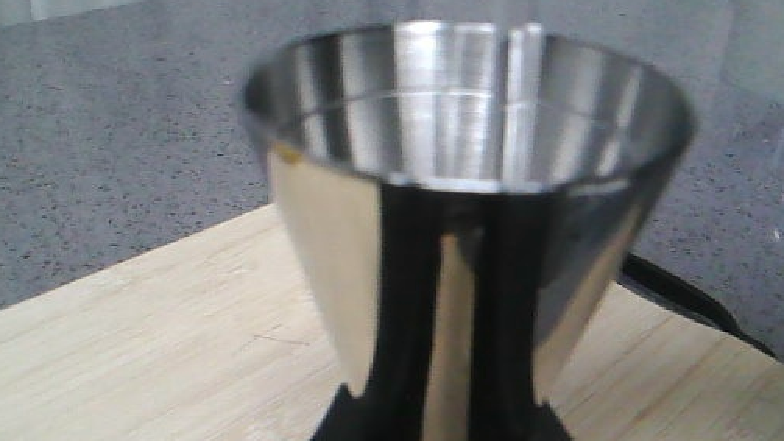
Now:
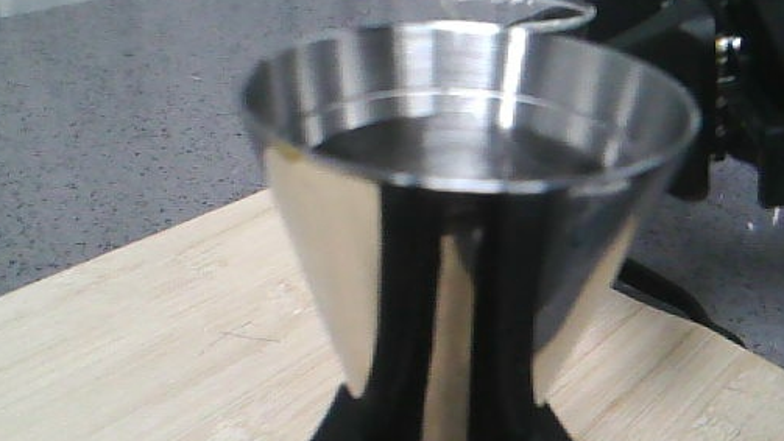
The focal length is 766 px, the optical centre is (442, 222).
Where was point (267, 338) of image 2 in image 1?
[297, 342]
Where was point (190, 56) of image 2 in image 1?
[220, 61]
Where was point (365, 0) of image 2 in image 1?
[392, 5]
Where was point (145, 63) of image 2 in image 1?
[176, 67]
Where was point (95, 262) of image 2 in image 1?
[129, 263]
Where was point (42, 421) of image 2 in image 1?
[79, 420]
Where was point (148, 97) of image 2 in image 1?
[179, 100]
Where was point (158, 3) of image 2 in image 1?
[188, 8]
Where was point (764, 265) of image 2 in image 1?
out of view
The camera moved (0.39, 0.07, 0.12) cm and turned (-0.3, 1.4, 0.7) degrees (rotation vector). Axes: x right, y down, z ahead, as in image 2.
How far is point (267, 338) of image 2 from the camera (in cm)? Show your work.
Same point in image 1: (297, 342)
Lens distortion: small
With the camera's turn undone = (297, 342) rotated by (0.3, -1.4, -0.7) degrees = (279, 340)
Parallax in x = 279 - 267 = 12 px
Pixels from centre = 279 - 442 = -163 px
Depth = (focal length · move right - pixels from centre · move ahead) / parallax = (766 · 0.39 - (-163) · 0.12) / 12 = (298.74 - (-19.56)) / 12 = 318.3 / 12 = 26.5 cm
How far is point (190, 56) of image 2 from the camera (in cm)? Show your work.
Same point in image 1: (220, 61)
Lens distortion: small
With the camera's turn undone = (220, 61) rotated by (0.3, -1.4, -0.7) degrees = (197, 58)
Parallax in x = 197 - 190 = 7 px, too small to triangulate
Depth by eye ≈ 49.9 cm
